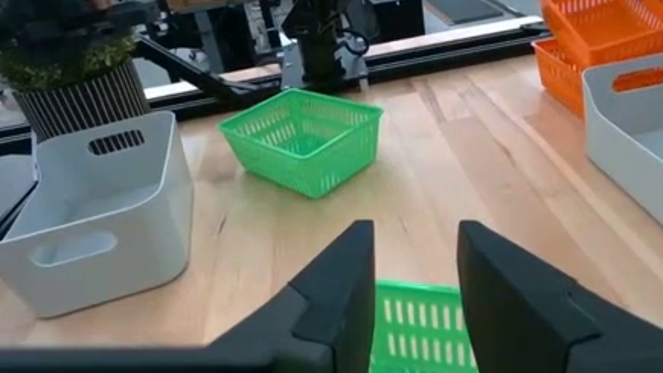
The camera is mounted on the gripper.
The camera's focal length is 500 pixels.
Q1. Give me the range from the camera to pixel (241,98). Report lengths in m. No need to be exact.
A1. ~0.72 m.

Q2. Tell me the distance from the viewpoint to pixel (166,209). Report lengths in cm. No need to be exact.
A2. ~39 cm.

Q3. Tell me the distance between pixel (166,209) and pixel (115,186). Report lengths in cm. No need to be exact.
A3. ~19 cm.

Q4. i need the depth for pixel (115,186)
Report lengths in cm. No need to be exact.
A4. ~55 cm.

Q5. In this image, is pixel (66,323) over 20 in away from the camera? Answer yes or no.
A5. No.

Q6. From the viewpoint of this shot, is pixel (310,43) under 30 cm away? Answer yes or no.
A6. No.

